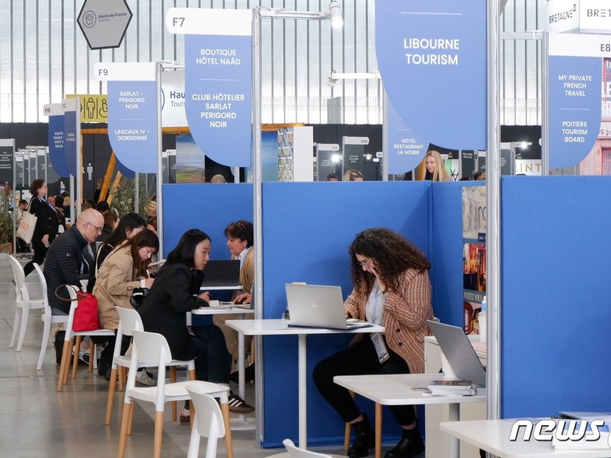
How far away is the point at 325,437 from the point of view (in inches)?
194

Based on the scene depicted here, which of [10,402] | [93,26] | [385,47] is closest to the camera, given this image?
[385,47]

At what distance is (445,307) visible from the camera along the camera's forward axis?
15.7 ft

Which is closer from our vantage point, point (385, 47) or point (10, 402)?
point (385, 47)

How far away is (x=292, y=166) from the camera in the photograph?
27.5 feet

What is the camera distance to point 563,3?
8.88m

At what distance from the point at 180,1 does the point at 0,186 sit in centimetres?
750

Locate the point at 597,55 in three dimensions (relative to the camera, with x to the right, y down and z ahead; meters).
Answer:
(2.12, -1.25, 6.97)

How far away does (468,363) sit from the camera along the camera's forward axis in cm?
322

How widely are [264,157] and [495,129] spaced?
6.32 m

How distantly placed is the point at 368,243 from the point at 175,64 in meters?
3.58

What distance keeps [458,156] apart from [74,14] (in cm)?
1095

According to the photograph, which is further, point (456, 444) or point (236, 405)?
point (236, 405)

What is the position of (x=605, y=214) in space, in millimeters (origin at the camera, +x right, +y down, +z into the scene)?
(975, -48, 3129)

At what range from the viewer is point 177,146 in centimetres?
1019

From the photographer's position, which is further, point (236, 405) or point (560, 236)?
point (236, 405)

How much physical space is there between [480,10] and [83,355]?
5305mm

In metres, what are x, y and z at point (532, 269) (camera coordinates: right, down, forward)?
(0.72, 0.13, 3.04)

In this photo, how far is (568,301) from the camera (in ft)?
10.1

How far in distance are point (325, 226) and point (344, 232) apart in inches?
4.3

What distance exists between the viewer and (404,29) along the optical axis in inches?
121

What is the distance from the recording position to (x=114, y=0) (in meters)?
12.9

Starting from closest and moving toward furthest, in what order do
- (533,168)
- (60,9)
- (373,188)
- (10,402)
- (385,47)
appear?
(385,47)
(373,188)
(10,402)
(533,168)
(60,9)
